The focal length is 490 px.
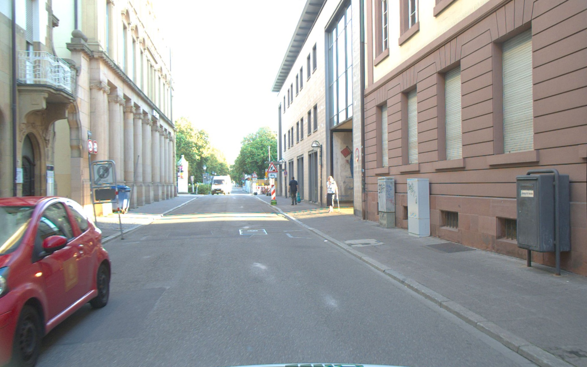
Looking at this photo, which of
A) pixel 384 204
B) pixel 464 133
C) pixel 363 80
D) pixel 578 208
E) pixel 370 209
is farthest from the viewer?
pixel 363 80

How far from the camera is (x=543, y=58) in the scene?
8.30 m

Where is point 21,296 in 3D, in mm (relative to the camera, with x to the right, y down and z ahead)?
(-2276, 913, 4065)

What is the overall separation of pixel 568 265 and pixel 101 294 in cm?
690

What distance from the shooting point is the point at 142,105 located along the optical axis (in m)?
34.2

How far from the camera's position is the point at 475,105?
10301 mm

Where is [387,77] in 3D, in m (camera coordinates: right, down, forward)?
(2.96, -3.25, 16.39)

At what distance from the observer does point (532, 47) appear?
8.73 meters

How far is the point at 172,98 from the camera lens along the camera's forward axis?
54.4 meters

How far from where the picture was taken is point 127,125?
30.3m

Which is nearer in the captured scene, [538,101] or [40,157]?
[538,101]

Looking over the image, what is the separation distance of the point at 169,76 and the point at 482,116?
4443 centimetres

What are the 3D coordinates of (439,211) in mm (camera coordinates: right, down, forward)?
(3569, 756, 12479)

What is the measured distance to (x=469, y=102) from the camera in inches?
432

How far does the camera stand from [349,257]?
1041 centimetres

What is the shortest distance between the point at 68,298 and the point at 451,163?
9.10 metres

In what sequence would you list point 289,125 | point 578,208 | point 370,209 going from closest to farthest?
point 578,208 < point 370,209 < point 289,125

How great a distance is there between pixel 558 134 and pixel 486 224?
2728 millimetres

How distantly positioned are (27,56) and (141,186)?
59.3ft

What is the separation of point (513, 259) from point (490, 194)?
1.73 m

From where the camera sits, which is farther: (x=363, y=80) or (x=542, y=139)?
(x=363, y=80)

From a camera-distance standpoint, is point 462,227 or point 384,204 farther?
point 384,204

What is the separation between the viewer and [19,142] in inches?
563
